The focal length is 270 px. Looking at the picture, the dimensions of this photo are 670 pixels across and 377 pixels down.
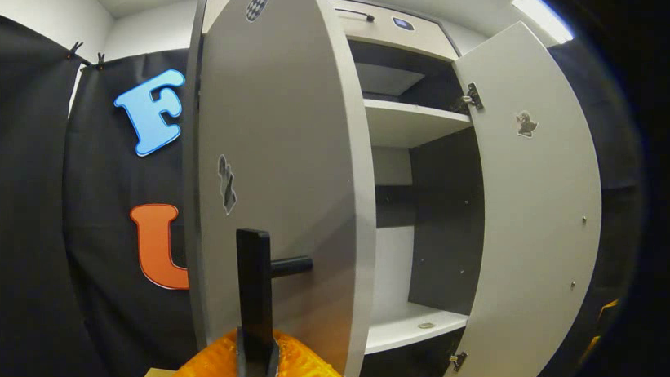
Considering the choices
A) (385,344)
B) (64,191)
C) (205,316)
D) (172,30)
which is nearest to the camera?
(205,316)

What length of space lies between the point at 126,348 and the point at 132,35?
4.737 feet

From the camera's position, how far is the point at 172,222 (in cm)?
62.1

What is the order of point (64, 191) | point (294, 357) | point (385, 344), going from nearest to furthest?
point (294, 357)
point (385, 344)
point (64, 191)

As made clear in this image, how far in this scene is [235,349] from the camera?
0.310 ft

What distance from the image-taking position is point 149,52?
26.27 inches

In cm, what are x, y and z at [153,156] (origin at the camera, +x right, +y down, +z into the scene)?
(-52.1, -12.5, 62.8)

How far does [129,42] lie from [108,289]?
113.1 centimetres

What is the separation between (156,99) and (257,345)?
0.868 metres

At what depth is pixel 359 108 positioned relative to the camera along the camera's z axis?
143mm

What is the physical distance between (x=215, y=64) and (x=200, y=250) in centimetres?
25.1

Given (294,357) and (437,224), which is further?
(437,224)

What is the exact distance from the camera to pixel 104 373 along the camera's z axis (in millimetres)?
413

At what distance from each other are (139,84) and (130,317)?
88.8 centimetres

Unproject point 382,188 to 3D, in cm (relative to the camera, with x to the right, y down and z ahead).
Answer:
(11.9, -0.3, 64.8)

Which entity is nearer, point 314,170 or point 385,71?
point 314,170

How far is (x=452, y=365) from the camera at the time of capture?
0.378 metres

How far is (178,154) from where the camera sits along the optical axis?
2.147 ft

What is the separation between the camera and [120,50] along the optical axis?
0.663 metres

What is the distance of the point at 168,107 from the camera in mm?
660

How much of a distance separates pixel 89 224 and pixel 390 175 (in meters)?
0.887

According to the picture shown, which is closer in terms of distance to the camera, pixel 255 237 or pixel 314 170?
pixel 255 237

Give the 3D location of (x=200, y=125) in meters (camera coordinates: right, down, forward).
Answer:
(-0.151, -0.089, 0.269)
